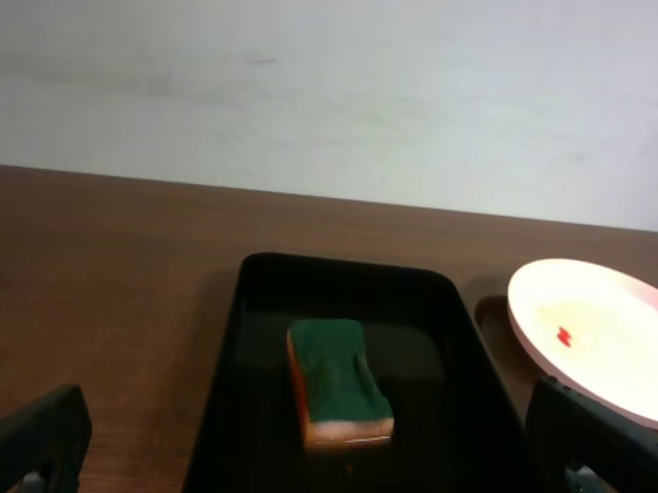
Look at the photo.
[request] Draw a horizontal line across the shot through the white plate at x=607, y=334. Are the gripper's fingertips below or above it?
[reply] below
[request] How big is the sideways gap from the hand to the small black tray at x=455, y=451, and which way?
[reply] 94 mm right
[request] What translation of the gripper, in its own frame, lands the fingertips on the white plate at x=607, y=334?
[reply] 274 mm right, 180 mm down, 263 mm forward
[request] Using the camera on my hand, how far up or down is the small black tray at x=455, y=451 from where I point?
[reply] 176 mm down
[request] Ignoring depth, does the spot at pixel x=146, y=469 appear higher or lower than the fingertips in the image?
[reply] lower
